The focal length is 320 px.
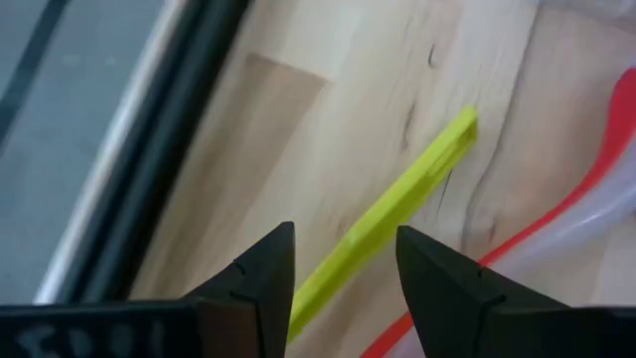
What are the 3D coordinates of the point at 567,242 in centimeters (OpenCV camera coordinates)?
(10.4, 2.5, 13.3)

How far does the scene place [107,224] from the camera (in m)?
0.144

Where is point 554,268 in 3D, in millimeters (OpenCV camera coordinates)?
(100, 37, 137)

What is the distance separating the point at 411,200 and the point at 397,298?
0.045 meters

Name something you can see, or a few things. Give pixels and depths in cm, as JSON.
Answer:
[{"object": "yellow-green brush", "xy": [387, 215], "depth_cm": 12.6}]

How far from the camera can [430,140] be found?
147mm

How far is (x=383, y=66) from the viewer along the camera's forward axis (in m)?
0.154

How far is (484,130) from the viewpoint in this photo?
14.6 cm

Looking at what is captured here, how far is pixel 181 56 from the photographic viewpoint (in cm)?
15.3

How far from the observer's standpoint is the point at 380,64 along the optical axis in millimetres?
155

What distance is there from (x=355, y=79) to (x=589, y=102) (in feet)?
0.350

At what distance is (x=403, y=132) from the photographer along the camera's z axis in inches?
5.87

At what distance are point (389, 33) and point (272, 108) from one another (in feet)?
0.222

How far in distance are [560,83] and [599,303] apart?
97mm

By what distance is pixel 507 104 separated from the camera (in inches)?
5.78
